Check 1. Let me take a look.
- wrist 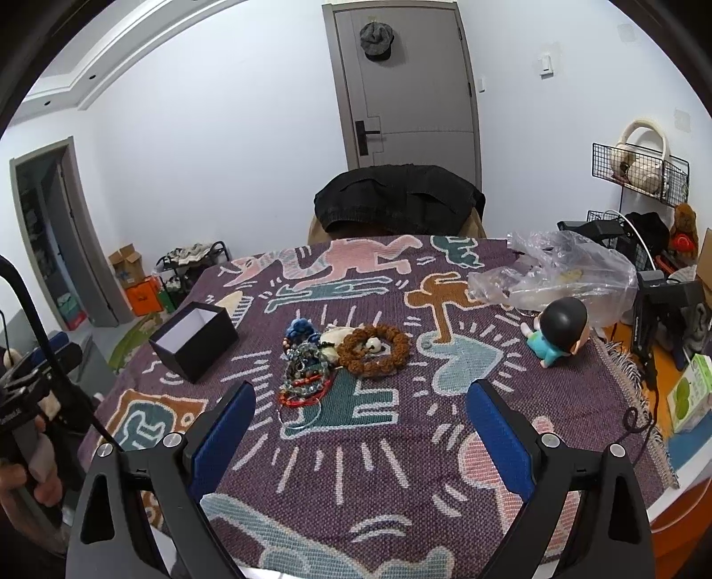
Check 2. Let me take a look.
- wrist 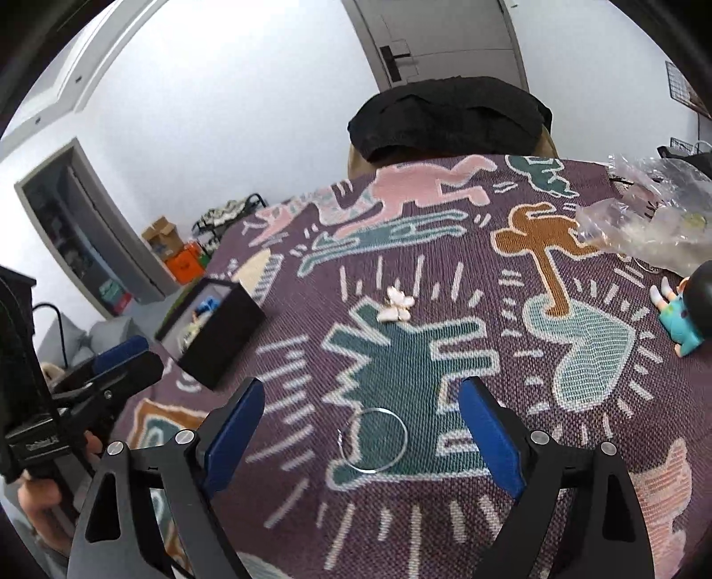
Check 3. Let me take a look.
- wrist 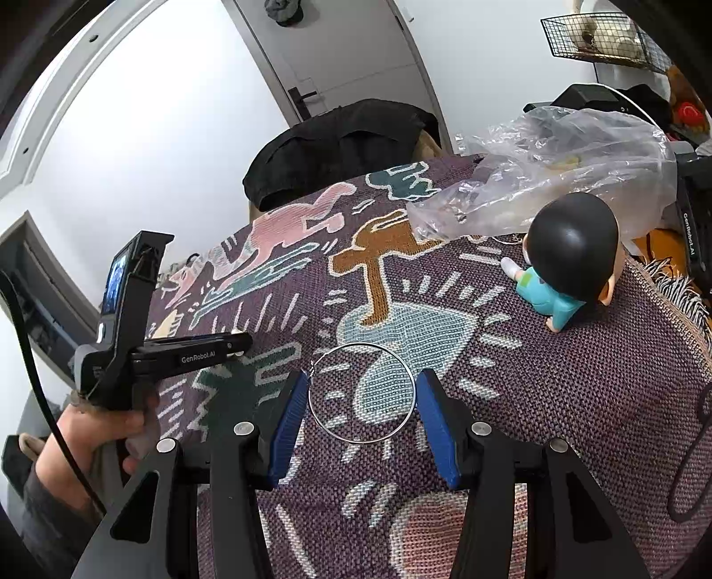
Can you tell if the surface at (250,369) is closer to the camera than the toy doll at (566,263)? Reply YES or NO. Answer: NO
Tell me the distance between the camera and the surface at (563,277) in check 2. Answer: Approximately 21.4 cm.
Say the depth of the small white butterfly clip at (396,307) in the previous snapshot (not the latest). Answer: It's roughly 25.6 cm from the lens.
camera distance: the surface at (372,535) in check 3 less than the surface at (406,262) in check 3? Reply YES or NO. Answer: YES
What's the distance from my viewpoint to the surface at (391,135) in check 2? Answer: It's about 52.6 cm away.
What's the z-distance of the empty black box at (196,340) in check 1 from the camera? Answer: I'd estimate 34.2 cm.
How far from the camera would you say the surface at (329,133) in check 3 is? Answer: 57.1 cm or so.
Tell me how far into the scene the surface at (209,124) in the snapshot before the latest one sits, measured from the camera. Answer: Around 136.3 cm.
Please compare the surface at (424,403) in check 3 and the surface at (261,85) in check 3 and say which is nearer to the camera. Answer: Looks like the surface at (424,403) in check 3.
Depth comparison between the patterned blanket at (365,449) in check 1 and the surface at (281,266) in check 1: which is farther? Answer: the surface at (281,266) in check 1
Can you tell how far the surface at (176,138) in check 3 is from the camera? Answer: That's 121.7 cm.
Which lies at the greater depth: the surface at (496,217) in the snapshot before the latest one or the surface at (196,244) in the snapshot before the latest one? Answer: The surface at (196,244) in the snapshot before the latest one is the more distant one.
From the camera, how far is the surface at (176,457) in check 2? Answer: Looks like 5.8 cm.
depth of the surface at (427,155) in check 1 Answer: It's 155.3 cm away.
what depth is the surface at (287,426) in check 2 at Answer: Maybe 21.3 cm.
